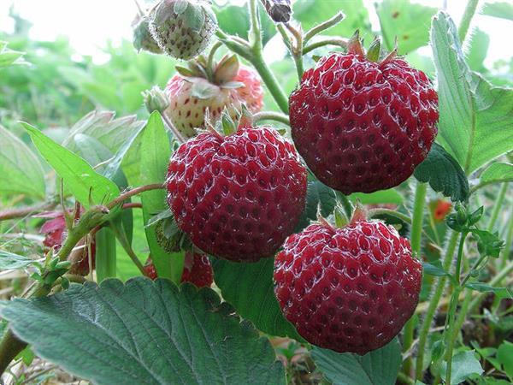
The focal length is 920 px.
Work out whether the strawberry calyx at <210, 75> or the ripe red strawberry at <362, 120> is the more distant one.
The strawberry calyx
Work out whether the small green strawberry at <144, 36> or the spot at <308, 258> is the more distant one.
The small green strawberry at <144, 36>
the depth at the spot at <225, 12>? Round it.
23 cm
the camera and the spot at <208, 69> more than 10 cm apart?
Yes
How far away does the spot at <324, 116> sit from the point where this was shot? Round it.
17 cm
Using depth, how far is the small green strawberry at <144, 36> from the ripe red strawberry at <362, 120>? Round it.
6 cm
